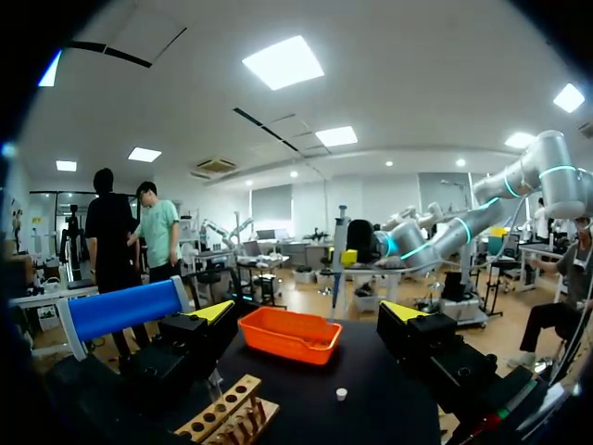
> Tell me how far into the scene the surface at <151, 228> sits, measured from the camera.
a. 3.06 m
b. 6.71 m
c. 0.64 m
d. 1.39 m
d.
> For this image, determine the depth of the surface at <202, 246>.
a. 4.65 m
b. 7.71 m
a.
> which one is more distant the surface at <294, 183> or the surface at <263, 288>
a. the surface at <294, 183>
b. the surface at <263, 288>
a.
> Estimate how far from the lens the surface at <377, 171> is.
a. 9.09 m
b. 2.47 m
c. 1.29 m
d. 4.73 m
d.
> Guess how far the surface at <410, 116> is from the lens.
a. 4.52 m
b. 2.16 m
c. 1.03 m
b.
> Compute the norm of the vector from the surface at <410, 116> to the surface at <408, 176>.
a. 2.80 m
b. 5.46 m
a.
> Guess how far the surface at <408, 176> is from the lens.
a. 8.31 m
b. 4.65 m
b.
